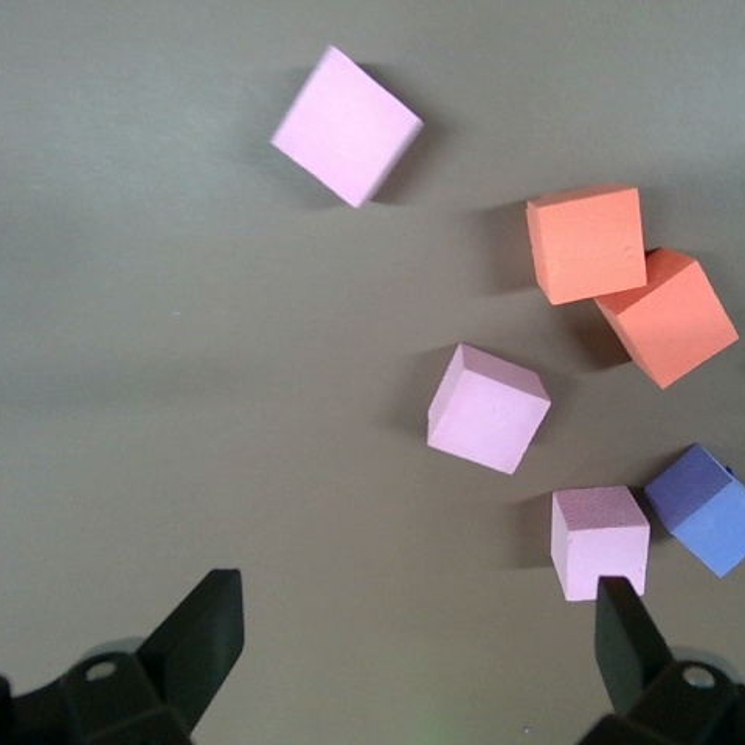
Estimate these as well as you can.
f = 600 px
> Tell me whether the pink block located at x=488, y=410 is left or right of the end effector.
right
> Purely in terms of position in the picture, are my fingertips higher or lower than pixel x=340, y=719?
higher
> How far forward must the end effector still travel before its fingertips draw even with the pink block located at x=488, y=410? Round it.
24 cm
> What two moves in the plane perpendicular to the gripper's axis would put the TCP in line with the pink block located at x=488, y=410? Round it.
3 cm to the right; 2 cm up
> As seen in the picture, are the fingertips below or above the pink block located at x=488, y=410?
below
